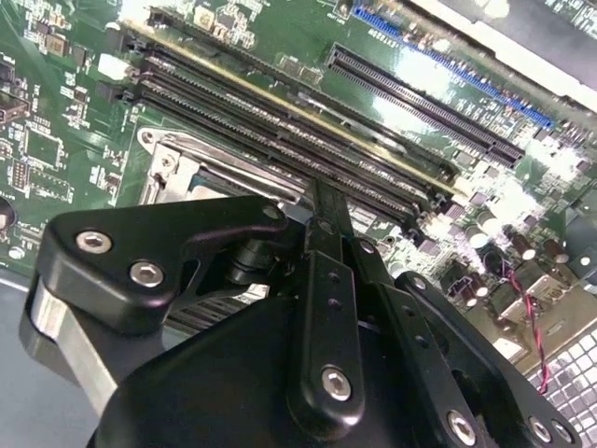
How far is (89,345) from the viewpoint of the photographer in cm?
6.6

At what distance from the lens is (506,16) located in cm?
7.7

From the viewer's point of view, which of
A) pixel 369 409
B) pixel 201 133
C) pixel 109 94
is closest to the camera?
pixel 369 409

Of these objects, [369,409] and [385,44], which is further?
[385,44]

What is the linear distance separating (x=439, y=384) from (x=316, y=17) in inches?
5.17

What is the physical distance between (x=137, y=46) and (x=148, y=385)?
0.126 metres

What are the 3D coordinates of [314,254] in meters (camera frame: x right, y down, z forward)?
(0.005, 0.009, 0.100)

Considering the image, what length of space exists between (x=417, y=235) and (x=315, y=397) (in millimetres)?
123

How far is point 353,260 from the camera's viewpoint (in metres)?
0.120

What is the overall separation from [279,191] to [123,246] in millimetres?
108

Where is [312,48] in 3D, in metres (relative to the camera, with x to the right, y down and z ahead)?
(0.006, -0.069, 0.146)

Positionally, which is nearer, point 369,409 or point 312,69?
point 369,409

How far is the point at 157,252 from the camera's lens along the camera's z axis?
0.078 meters

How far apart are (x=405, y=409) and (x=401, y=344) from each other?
14mm

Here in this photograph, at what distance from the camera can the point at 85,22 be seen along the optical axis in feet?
0.483

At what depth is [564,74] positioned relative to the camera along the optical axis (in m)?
0.081

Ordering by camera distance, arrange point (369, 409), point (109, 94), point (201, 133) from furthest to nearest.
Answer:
1. point (201, 133)
2. point (109, 94)
3. point (369, 409)

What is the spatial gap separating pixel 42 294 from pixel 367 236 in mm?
146

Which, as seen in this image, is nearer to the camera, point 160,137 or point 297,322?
point 297,322

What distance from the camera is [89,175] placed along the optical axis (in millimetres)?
182

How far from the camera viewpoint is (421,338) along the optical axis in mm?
88

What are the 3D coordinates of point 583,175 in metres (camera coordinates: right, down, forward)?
(0.130, -0.021, 0.165)

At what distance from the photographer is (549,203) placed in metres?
0.173
